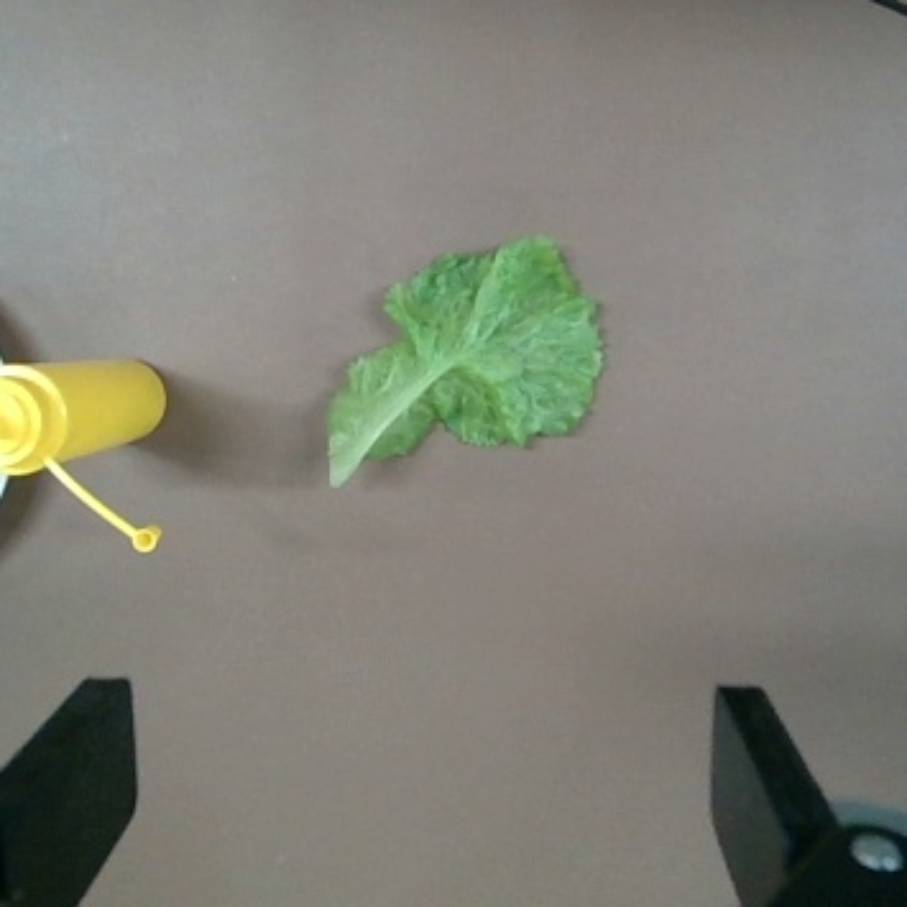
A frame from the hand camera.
Rotate the picture so its left edge becomes the top. Is the lettuce leaf now above or below the yellow squeeze bottle at (x=21, y=420)?
1. above
2. below
2.
If the lettuce leaf were nudged slightly to the left from the camera's view, would the lettuce leaf and the yellow squeeze bottle at (x=21, y=420) end up further apart or closer together?
1. closer together
2. further apart
1.
